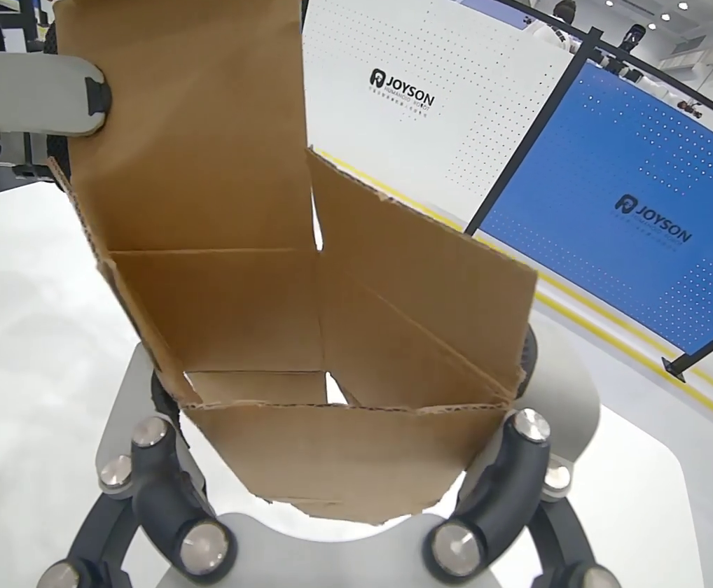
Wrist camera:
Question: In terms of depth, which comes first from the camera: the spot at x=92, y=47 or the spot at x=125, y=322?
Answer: the spot at x=92, y=47

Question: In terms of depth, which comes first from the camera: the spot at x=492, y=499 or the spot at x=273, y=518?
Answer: the spot at x=492, y=499

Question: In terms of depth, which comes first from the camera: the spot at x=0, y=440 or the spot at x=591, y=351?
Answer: the spot at x=0, y=440

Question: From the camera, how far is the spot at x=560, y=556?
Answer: 6.9 centimetres

